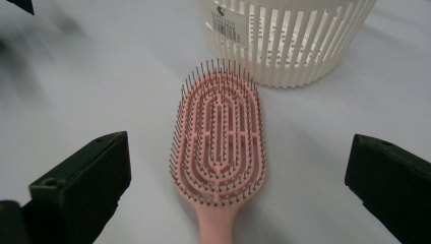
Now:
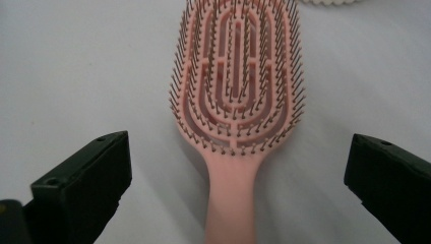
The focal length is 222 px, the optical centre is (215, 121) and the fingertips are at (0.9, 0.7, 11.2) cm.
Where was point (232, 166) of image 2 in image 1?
[215, 214]
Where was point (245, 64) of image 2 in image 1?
[224, 136]
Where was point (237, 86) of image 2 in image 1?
[219, 153]
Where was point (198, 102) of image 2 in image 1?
[191, 166]
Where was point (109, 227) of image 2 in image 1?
out of view
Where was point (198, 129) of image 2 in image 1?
[191, 187]
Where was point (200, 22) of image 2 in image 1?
[192, 107]
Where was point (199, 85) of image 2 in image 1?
[191, 154]
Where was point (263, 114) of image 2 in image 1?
[239, 173]
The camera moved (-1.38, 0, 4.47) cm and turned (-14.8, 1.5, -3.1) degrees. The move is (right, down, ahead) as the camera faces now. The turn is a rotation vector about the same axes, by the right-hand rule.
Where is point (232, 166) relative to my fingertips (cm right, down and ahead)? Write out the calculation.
In image 1: (215, 214)
Lens distortion: small
With the camera's turn undone = (215, 214) rotated by (14.8, -1.5, 3.1) degrees = (206, 152)
Parallax in x = 206 - 232 = -26 px
Pixels from centre = 206 - 215 = -9 px
Depth = (focal length · move right - pixels from centre · move ahead) / parallax = (222 · (-1.38) - (-9) · 4.47) / (-26) = (-306.36 - (-40.23)) / (-26) = -266.13 / (-26) = 10.2 cm
Right of the camera = (x - centre x) · depth / focal length = (232 - 215) · 10.2 / 222 = 0.8 cm
Down from the camera = (y - centre y) · depth / focal length = (166 - 121) · 10.2 / 222 = 2.1 cm
Offset = (right, down, depth) - fingertips = (0.8, 2.1, 10.2) - (0.9, 0.7, 11.2) = (-0.1, 1.4, -1.0) cm
Is that point where the fingertips would close? maybe
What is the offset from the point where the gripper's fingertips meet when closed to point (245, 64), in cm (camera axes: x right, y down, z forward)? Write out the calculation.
In image 1: (224, 136)
Lens distortion: small
With the camera's turn undone = (224, 136) rotated by (14.8, -1.5, 3.1) degrees = (219, 78)
Parallax in x = 219 - 245 = -26 px
Pixels from centre = 219 - 215 = 4 px
Depth = (focal length · move right - pixels from centre · move ahead) / parallax = (222 · (-1.38) - 4 · 4.47) / (-26) = (-306.36 - 17.88) / (-26) = -324.24 / (-26) = 12.5 cm
Right of the camera = (x - centre x) · depth / focal length = (245 - 215) · 12.5 / 222 = 1.7 cm
Down from the camera = (y - centre y) · depth / focal length = (64 - 121) · 12.5 / 222 = -3.2 cm
Offset = (right, down, depth) - fingertips = (1.7, -3.2, 12.5) - (0.9, 0.7, 11.2) = (0.8, -3.9, 1.3) cm
Is that point where the fingertips would close? no
